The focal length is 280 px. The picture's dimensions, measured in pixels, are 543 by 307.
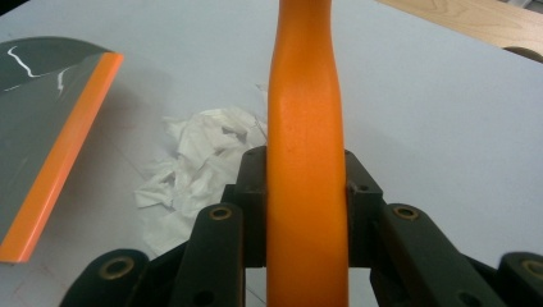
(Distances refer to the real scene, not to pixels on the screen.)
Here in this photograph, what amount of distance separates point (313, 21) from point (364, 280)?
158 mm

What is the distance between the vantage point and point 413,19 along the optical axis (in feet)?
0.935

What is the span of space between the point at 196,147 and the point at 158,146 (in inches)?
2.94

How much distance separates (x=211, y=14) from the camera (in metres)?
0.324

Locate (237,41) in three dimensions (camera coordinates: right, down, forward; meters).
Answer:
(-0.036, -0.120, 0.298)

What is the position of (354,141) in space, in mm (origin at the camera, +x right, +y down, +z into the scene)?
(67, -10, 226)

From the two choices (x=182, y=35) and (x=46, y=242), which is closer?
(x=46, y=242)

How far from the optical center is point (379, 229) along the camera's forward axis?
2.84 inches

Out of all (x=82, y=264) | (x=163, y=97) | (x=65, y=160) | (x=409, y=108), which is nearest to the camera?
(x=65, y=160)

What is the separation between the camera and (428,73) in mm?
251

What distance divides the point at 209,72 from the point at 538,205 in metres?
0.285

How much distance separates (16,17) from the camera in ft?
1.194

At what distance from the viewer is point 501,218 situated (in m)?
0.185

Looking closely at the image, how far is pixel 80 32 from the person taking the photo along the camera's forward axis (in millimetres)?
336

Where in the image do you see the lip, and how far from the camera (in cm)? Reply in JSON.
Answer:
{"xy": [60, 156], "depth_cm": 17.3}

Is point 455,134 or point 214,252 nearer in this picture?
point 214,252

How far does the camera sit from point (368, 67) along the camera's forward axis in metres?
0.262

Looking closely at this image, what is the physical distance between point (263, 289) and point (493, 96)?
9.48 inches
